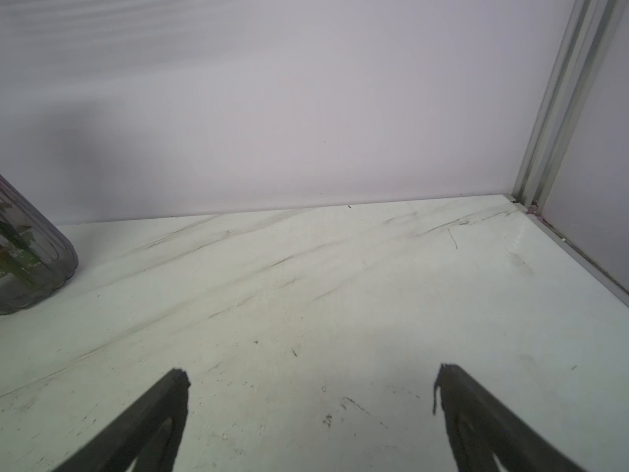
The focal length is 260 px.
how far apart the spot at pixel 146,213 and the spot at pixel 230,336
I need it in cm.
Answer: Around 32.9 centimetres.
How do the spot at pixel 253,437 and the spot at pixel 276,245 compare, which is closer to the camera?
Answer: The spot at pixel 253,437.
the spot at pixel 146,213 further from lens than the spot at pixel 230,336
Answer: Yes.
